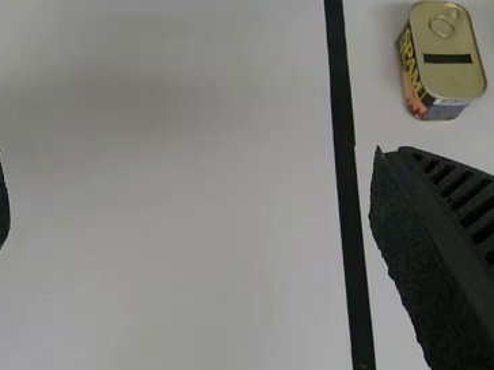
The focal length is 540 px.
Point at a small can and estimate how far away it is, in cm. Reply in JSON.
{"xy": [439, 54], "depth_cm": 46.2}
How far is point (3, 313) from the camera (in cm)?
40.6
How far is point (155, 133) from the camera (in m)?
0.472
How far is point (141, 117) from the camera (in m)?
0.479
